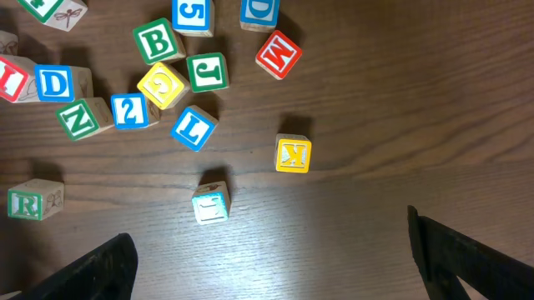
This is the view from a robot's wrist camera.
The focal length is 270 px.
**Question:** If you removed whichever of the yellow cube at 163,86 or the wooden cube at 36,198 is further left in the image, which would remain?
**Answer:** The yellow cube

**Question:** If someone who confuses left with right were asked to point at the object on the left here, which would they point at, the blue-faced cube at 210,199 or the wooden cube at 36,198?
**Answer:** The blue-faced cube

**Question:** In image coordinates where y increases downward, which object has the smaller y value: the blue-faced cube at 210,199 or the yellow cube at 163,86?
**Answer:** The yellow cube

